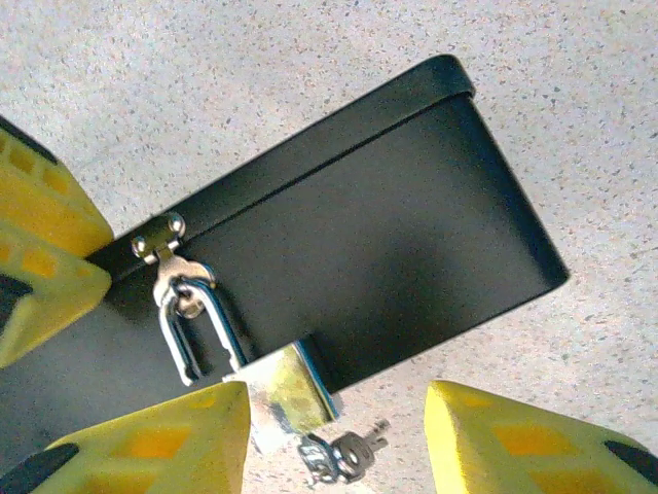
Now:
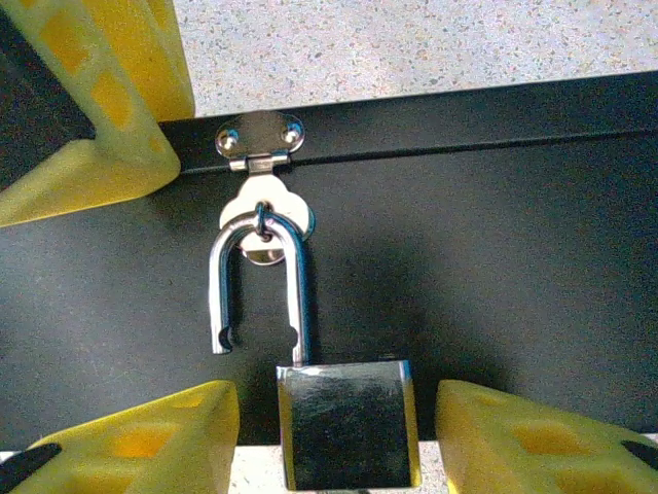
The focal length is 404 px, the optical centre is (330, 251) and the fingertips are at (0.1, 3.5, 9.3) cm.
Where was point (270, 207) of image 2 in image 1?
[182, 276]
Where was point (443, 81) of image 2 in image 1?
[335, 98]
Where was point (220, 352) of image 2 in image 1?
[190, 382]
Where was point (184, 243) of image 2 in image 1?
[142, 323]
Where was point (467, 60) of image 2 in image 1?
[346, 72]
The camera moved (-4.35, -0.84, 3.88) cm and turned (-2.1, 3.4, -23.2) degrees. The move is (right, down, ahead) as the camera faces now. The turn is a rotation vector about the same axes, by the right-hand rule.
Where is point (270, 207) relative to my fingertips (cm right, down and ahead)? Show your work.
Match in image 1: (182, 276)
Lens distortion: small
With the camera's turn undone = (182, 276) rotated by (2.1, -3.4, 23.2) degrees = (160, 195)
Disparity in x = 160 - 270 = -110 px
Pixels from centre = 160 - 330 = -170 px
Depth = (focal length * move right - pixels from centre * move ahead) / disparity = (404 * (-4.35) - (-170) * 3.88) / (-110) = (-1757.4 - (-659.6)) / (-110) = -1097.8 / (-110) = 10.0 cm
Right of the camera = (x - centre x) * depth / focal length = (270 - 330) * 10.0 / 404 = -1.5 cm
Down from the camera = (y - centre y) * depth / focal length = (207 - 251) * 10.0 / 404 = -1.1 cm
Offset = (right, down, depth) - fingertips = (-1.5, -1.1, 10.0) - (0.1, 3.5, 9.3) = (-1.6, -4.6, 0.7) cm
Between the fingers? no
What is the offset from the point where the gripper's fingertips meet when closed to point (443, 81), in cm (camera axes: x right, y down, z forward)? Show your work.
Match in image 1: (335, 98)
Lens distortion: small
With the camera's turn undone = (335, 98) rotated by (2.1, -3.4, 23.2) degrees = (375, 92)
Disparity in x = 375 - 443 = -68 px
Pixels from centre = 375 - 330 = 45 px
Depth = (focal length * move right - pixels from centre * move ahead) / disparity = (404 * (-4.35) - 45 * 3.88) / (-68) = (-1757.4 - 174.6) / (-68) = -1932 / (-68) = 28.4 cm
Right of the camera = (x - centre x) * depth / focal length = (443 - 330) * 28.4 / 404 = 7.9 cm
Down from the camera = (y - centre y) * depth / focal length = (81 - 251) * 28.4 / 404 = -12.0 cm
Offset = (right, down, depth) - fingertips = (7.9, -12.0, 28.4) - (0.1, 3.5, 9.3) = (7.8, -15.5, 19.1) cm
Between the fingers? no
